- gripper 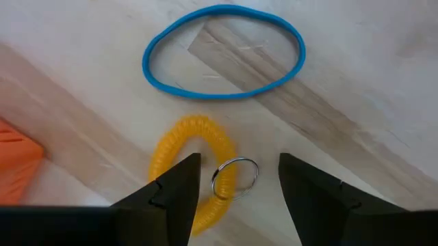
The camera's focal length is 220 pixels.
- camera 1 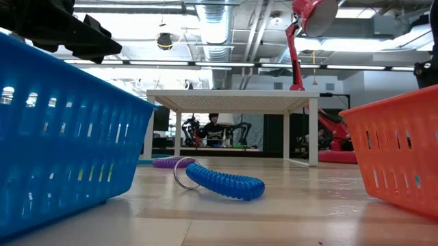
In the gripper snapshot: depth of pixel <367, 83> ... 97 mm
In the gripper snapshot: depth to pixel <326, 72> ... 97 mm
